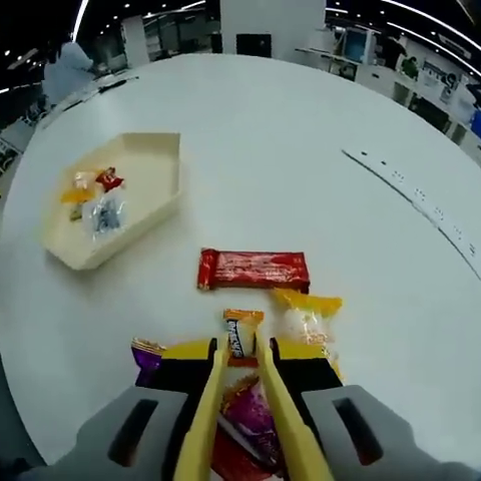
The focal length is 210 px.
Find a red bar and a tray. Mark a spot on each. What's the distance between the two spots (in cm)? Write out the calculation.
Red bar: pixel (221, 268), depth ~ 16.0 cm
Tray: pixel (145, 159), depth ~ 24.8 cm
Gap across the image ~ 17.8 cm
Depth gap = 24.8 - 16.0 = 8.8 cm
Straight-line distance = sqrt(gap across the image**2 + depth gap**2) = sqrt(17.8**2 + 8.8**2) = 19.9 cm
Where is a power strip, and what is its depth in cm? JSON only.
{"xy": [380, 167], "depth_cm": 24.9}
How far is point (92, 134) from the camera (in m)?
0.341
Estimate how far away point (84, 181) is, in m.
0.209
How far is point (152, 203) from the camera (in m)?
0.204
